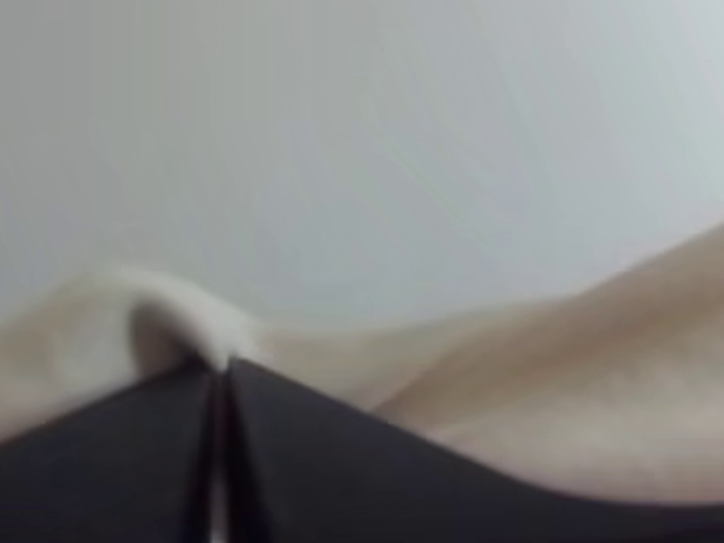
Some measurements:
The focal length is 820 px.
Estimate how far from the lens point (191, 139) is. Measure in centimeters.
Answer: 65.6 centimeters
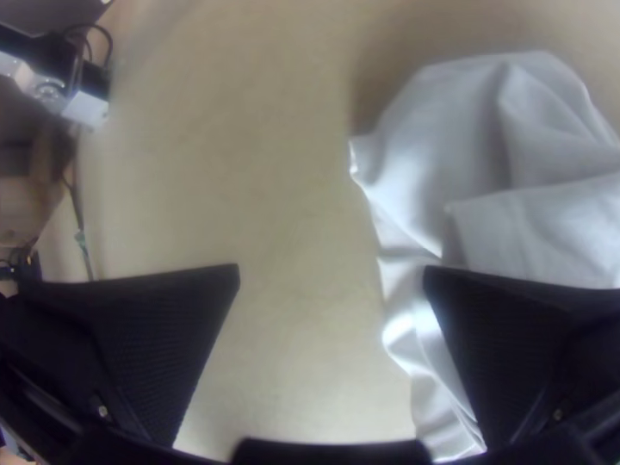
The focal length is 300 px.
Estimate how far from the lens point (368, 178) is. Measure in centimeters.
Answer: 15.4 centimeters
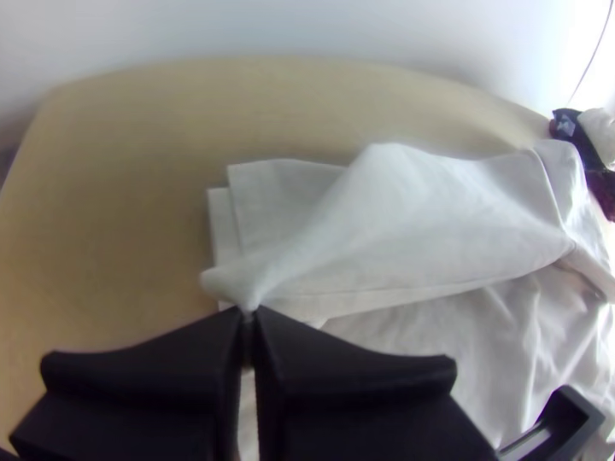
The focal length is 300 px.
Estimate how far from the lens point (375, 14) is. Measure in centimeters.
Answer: 43.4 centimeters
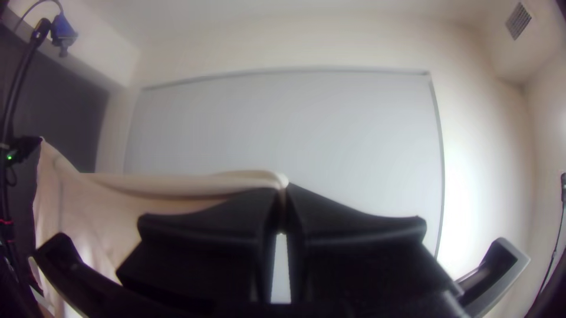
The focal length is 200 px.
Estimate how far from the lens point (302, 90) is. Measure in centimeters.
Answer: 92.1 centimeters
